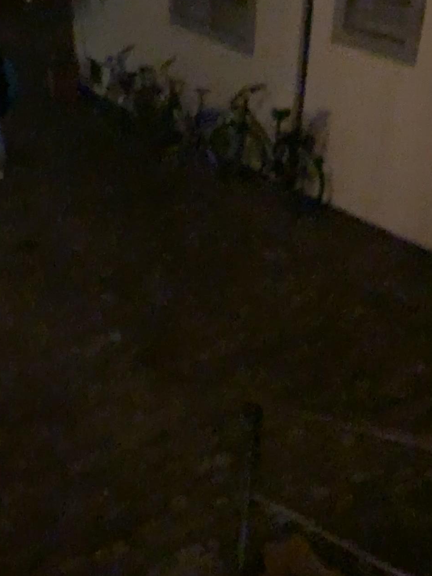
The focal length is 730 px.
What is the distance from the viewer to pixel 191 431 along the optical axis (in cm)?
402

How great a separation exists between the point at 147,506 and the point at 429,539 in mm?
1323

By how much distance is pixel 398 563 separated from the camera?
3194mm

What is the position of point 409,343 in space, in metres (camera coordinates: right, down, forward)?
(1.27, 0.36, 4.80)

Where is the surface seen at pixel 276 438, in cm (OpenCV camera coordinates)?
(33, 82, 396)

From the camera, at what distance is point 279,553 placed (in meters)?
2.93

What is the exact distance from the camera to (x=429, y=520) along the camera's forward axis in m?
3.38

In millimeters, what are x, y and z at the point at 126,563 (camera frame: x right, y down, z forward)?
(-388, 1202, 3151)

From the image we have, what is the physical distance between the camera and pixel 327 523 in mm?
3420

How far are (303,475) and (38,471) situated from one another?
1357 mm

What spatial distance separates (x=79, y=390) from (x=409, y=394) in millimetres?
1955

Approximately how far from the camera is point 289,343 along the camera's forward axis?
484cm

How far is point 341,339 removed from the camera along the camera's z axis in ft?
16.0

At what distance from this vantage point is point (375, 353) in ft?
15.4

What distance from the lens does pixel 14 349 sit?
4756 mm
